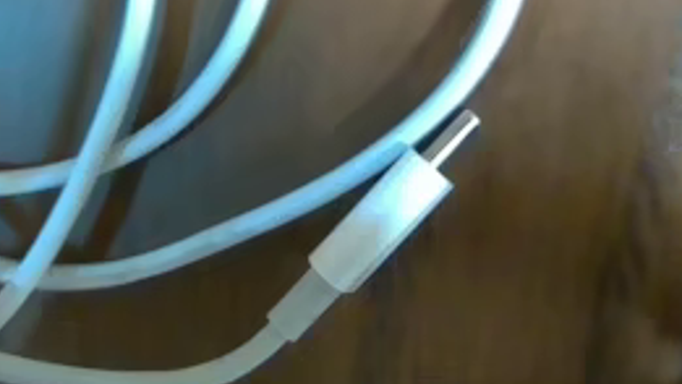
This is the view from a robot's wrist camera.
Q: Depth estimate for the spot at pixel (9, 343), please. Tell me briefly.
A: Roughly 11.4 centimeters from the viewpoint.
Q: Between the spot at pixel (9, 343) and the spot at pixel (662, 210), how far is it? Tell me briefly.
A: About 8.4 centimeters apart.
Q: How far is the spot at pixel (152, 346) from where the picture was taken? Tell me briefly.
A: Close to 11.0 centimeters.
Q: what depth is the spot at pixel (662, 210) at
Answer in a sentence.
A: It's 9.6 centimeters away.
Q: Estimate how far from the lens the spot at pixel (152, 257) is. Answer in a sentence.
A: It's 10.4 centimeters away.
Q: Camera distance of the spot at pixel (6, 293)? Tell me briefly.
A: Approximately 10.9 centimeters.
